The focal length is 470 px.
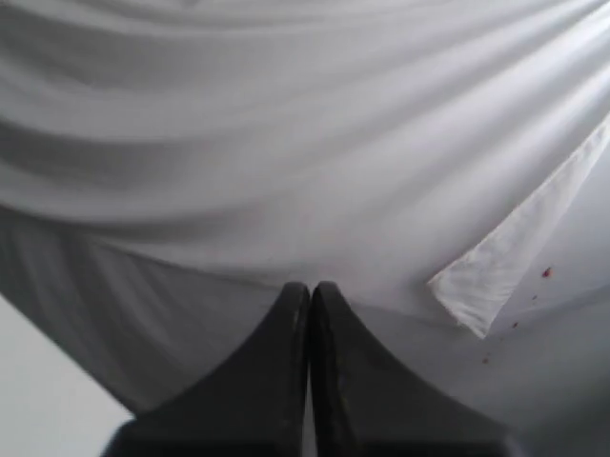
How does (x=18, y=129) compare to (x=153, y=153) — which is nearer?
(x=153, y=153)

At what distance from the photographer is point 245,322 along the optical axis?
1205 mm

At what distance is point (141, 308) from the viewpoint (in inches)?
51.05

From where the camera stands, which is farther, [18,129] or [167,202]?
[18,129]

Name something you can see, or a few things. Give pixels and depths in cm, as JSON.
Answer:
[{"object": "white draped cloth", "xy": [286, 143], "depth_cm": 102.6}]

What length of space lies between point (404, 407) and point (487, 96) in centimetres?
88.4

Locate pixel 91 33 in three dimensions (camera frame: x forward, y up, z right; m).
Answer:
(1.113, 0.412, -0.499)

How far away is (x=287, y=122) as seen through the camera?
1.012 metres

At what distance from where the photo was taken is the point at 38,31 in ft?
3.821

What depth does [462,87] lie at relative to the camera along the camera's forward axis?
2.843ft

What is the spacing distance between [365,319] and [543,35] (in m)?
0.663

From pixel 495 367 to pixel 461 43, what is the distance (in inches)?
25.73

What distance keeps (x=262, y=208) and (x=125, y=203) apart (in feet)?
1.294

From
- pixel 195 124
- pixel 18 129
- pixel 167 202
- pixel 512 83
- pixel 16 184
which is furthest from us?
pixel 16 184

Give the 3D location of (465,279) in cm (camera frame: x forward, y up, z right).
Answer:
(92.7, -13.8, 31.6)

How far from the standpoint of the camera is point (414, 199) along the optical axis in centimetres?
94.7

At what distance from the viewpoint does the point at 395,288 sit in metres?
1.017

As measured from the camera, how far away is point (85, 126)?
47.60 inches
